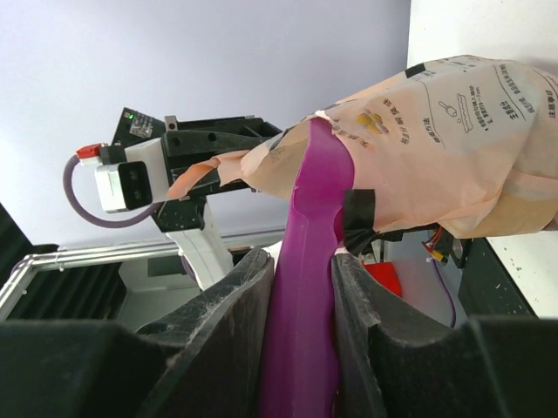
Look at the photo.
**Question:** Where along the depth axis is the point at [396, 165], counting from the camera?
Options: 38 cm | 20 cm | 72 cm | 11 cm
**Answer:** 20 cm

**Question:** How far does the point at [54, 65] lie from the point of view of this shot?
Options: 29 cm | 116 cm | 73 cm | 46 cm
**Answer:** 73 cm

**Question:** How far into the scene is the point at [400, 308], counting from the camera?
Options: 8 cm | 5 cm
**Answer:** 8 cm

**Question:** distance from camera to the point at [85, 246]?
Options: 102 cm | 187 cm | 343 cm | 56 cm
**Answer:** 102 cm

